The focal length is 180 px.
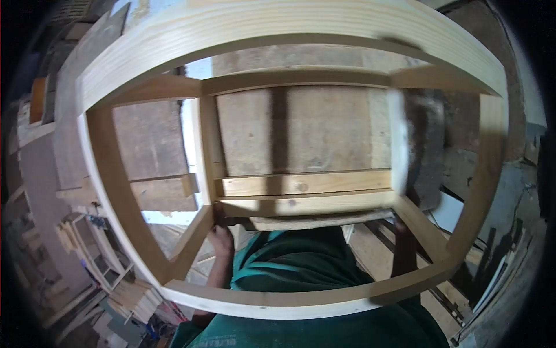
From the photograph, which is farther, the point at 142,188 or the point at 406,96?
the point at 142,188

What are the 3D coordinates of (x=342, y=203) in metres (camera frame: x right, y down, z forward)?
(0.136, 0.057, 0.357)

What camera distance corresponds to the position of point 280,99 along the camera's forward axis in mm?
333

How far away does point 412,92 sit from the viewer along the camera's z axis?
0.983 ft

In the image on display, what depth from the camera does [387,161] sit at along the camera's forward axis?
0.354 metres

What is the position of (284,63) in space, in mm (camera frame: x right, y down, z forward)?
(14, -230, 317)

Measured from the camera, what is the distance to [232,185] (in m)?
0.374

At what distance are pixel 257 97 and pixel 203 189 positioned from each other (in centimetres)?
21.2

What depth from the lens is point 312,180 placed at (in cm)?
36.0

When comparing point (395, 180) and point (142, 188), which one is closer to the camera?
point (395, 180)

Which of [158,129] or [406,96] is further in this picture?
[158,129]

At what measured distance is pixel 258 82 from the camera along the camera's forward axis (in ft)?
1.041

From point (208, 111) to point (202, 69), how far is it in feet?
0.328

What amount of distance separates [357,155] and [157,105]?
1.552 ft

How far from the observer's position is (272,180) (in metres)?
0.362

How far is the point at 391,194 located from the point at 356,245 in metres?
0.978

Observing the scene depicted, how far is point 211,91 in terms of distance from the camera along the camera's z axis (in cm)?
32.3

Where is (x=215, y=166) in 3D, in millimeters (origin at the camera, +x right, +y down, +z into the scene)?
(-134, -21, 372)

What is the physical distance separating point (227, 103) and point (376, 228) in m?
1.041

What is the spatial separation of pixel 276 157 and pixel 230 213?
0.155 metres

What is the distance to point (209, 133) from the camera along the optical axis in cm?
35.3
